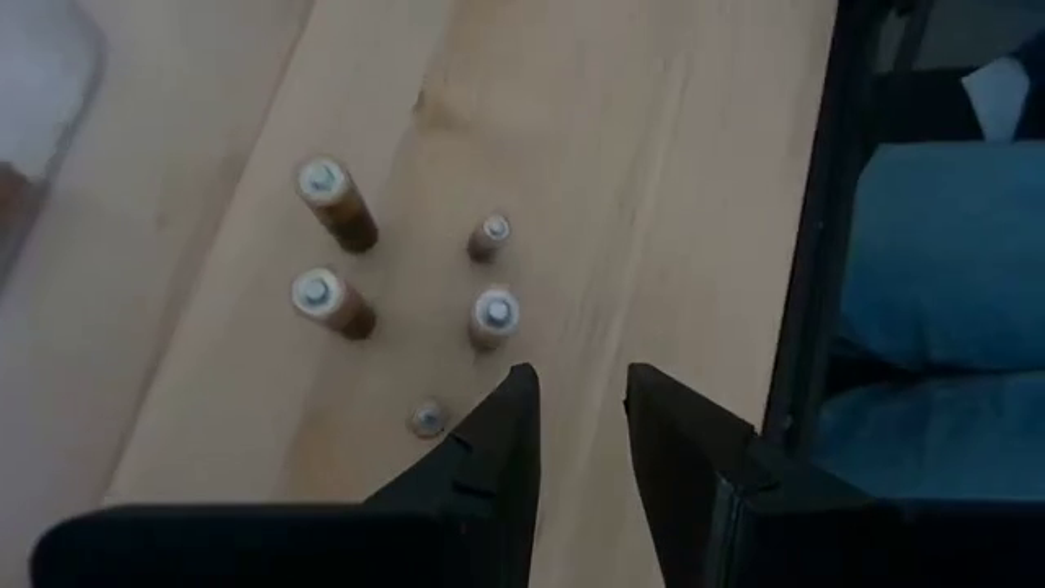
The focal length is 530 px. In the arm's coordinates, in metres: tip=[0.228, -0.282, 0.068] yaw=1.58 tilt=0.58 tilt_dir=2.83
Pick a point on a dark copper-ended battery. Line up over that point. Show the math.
Dark copper-ended battery: pixel (329, 190)
Where the gripper would land: (516, 395)
Gap right in the image ≈ -0.056 m
Gap up in the image ≈ 0.049 m
Image right, in the arm's axes = (cos(yaw), sin(yaw)) = (cos(1.58), sin(1.58)) = (-0.009, 1.000)
Image up, in the arm's axes = (-sin(yaw), cos(yaw)) = (-1.000, -0.009)
Move = gap right × image right + gap up × image up = -0.056 × (-0.009, 1.000) + 0.049 × (-1.000, -0.009) = (-0.048, -0.056) m
New position = tip + move = (0.228, -0.282) + (-0.048, -0.056) = (0.180, -0.338) m
Distance to move = √((-0.048)² + (-0.056)²) = 0.074 m
Lined up already (within 0.02 m)? 0.074 ≥ 0.02, so no
